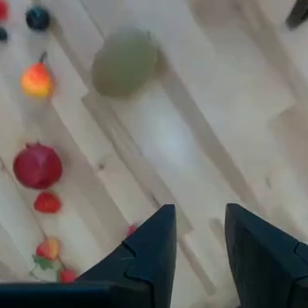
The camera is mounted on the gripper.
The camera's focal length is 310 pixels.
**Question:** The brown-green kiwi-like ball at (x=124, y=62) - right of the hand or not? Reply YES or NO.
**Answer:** NO

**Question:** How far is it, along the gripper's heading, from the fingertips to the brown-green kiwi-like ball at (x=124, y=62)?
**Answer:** 19.3 cm in the pointing direction.

